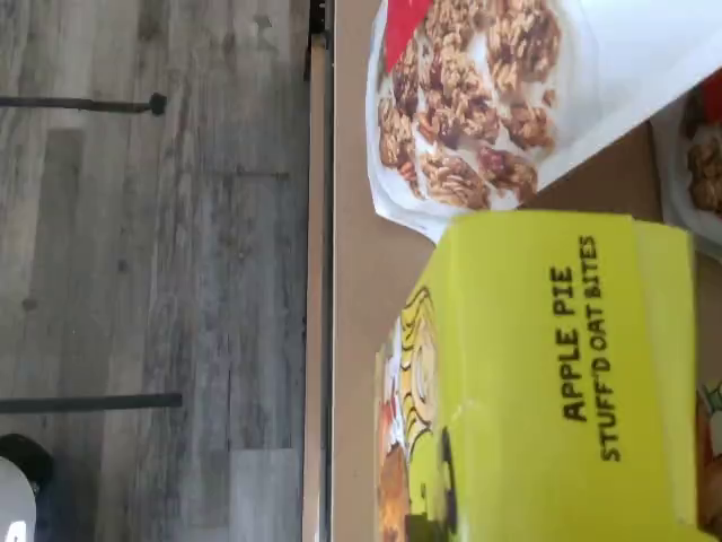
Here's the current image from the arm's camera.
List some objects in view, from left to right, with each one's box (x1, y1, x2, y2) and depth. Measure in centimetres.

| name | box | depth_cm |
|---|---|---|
| white granola bag | [366, 0, 722, 242] | 20.2 |
| white granola bag | [651, 89, 722, 259] | 29.0 |

